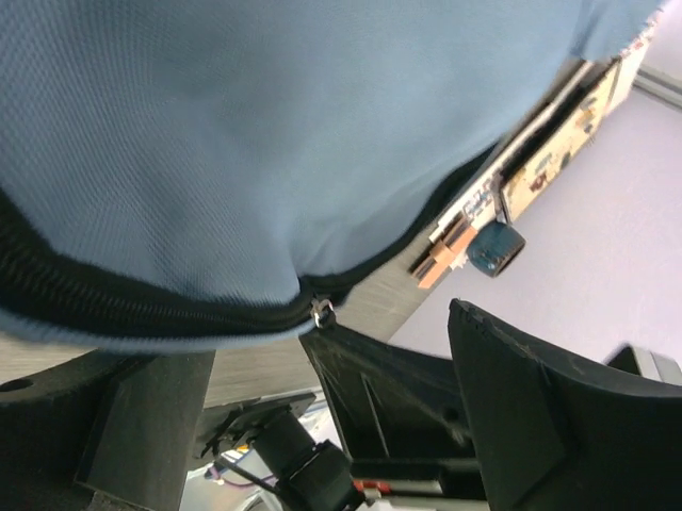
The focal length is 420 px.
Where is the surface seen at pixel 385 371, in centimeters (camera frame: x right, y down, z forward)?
(2.1, 5.5, 20.4)

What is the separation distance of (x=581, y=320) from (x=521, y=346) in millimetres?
681

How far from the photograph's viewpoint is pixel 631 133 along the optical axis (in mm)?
701

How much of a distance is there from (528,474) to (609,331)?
2.284 ft

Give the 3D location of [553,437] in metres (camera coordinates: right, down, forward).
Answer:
(0.038, 0.033, 0.075)

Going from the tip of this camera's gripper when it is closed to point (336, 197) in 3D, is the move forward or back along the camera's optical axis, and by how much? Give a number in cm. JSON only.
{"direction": "forward", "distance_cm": 3.4}

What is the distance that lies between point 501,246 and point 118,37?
637mm

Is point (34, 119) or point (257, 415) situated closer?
point (34, 119)

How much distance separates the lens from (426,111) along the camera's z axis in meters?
0.168

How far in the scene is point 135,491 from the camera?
0.086 meters

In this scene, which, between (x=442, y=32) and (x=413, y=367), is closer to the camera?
(x=442, y=32)

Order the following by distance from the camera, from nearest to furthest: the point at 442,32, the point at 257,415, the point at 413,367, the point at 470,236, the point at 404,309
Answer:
the point at 442,32
the point at 413,367
the point at 257,415
the point at 470,236
the point at 404,309

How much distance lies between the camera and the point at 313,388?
59.3 centimetres

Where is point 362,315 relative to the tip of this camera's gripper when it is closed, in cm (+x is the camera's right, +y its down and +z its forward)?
(3.0, 5.5, 38.3)

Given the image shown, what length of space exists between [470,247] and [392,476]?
1.673ft

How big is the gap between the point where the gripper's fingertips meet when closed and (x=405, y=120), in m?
0.080

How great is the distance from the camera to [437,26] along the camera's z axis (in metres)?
0.138

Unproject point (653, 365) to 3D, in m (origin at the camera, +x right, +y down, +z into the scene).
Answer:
(0.139, 0.048, 0.185)

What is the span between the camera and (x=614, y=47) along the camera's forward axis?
0.206 m

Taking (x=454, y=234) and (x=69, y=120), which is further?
(x=454, y=234)

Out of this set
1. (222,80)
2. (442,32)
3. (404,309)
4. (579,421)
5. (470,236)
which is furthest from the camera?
(404,309)

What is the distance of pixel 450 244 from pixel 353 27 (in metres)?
0.431

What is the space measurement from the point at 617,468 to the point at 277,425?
0.487m

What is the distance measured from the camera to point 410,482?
0.671 feet

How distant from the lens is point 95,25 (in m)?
0.078

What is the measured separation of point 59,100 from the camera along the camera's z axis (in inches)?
3.01

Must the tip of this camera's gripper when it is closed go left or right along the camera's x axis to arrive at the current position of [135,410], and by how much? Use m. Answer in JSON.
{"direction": "left", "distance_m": 0.039}
